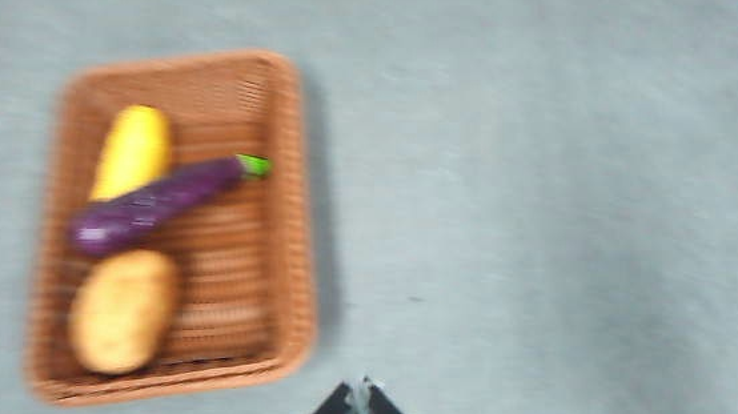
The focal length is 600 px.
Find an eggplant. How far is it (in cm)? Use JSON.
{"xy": [115, 222], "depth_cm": 41.7}
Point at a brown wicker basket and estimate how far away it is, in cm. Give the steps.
Pixel: (241, 329)
Endpoints: (42, 235), (307, 217)
Size in pixels = √((307 - 42)² + (235 - 217)²) = 266 px
Actual size ≈ 19.0 cm
Distance = focal length × actual size / size in pixels = 600 × 19.0 / 266 = 42.9 cm
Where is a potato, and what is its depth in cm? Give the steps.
Pixel: (123, 308)
Endpoints: (92, 370), (151, 251)
Size in pixels = √((151 - 92)² + (370 - 251)²) = 133 px
Actual size ≈ 9.1 cm
Distance = focal length × actual size / size in pixels = 600 × 9.1 / 133 = 41.1 cm
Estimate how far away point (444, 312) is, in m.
0.481
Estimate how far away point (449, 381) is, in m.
0.459
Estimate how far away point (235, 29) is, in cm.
59.9
